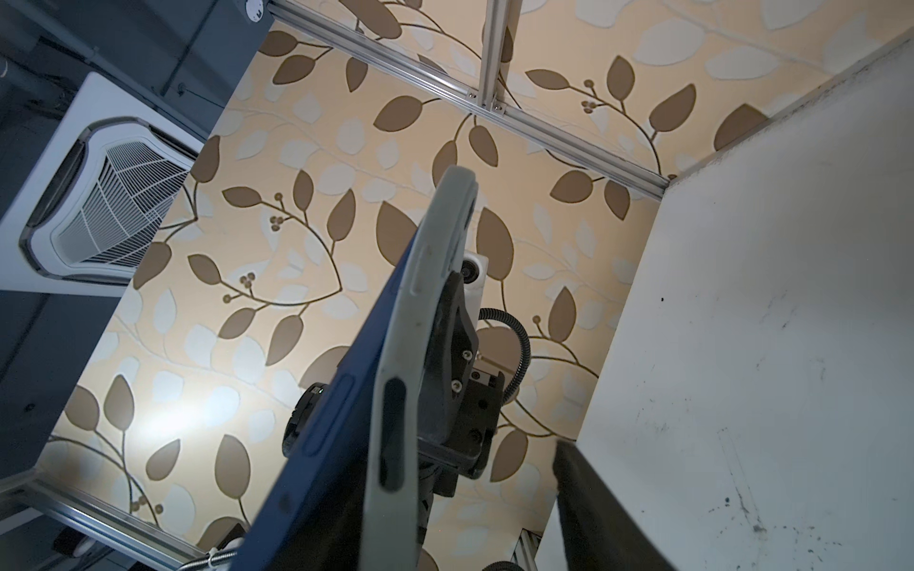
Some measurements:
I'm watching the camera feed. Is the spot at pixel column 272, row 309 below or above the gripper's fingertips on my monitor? Above
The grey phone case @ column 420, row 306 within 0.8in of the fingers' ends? No
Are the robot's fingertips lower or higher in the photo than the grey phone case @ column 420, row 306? Lower
